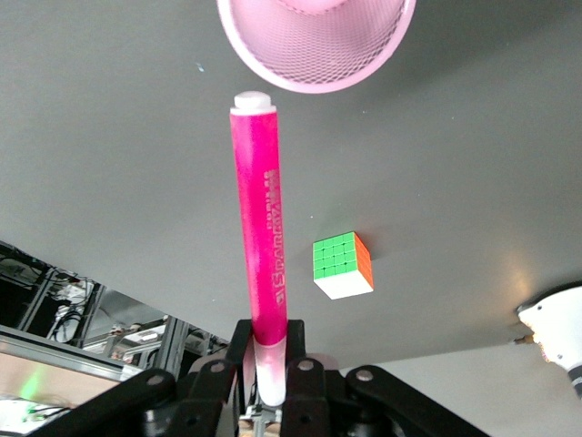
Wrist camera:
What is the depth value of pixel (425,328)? Around 0.713 m.
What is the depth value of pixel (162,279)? Around 0.583 m.
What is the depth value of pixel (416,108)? Around 0.314 m.
